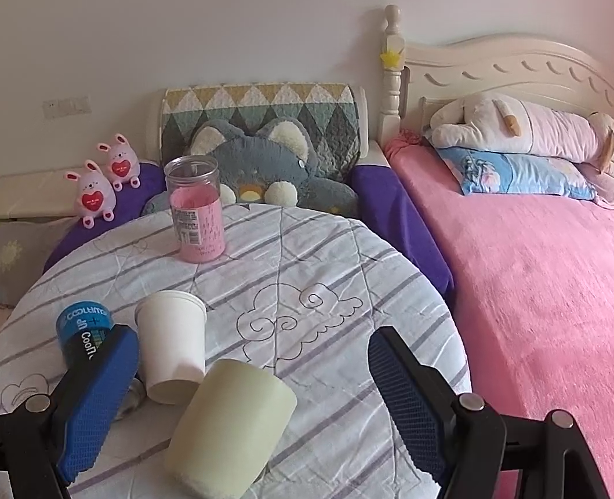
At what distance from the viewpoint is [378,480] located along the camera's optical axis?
241mm

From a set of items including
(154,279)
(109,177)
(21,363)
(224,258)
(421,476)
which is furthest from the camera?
(109,177)

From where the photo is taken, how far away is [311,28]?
1091 millimetres

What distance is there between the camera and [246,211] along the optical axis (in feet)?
1.89

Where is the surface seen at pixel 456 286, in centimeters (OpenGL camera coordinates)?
(32.2, -7.9, -71.9)

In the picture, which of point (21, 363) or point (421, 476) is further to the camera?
point (21, 363)

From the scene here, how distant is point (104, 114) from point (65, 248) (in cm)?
79.8

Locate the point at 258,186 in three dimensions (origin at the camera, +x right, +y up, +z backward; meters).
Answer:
(-0.136, 0.179, -1.005)

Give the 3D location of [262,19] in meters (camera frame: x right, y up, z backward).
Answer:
(-0.127, 0.808, -1.063)

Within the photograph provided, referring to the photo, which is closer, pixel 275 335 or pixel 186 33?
pixel 275 335

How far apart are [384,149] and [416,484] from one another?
116.9 cm

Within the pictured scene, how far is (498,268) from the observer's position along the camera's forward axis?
709 mm

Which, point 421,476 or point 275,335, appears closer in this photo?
point 421,476

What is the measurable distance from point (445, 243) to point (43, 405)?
0.84 meters

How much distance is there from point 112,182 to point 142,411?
0.84 metres

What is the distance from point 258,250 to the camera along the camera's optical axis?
1.617ft

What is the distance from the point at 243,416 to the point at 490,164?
1.08 metres

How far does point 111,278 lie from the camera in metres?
0.43

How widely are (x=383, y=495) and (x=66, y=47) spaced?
64.45 inches

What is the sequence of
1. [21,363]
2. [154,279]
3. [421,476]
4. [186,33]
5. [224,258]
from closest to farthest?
1. [421,476]
2. [21,363]
3. [154,279]
4. [224,258]
5. [186,33]

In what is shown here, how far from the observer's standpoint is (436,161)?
3.779 feet

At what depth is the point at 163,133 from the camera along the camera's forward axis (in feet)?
3.55

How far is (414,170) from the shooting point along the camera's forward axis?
3.592ft
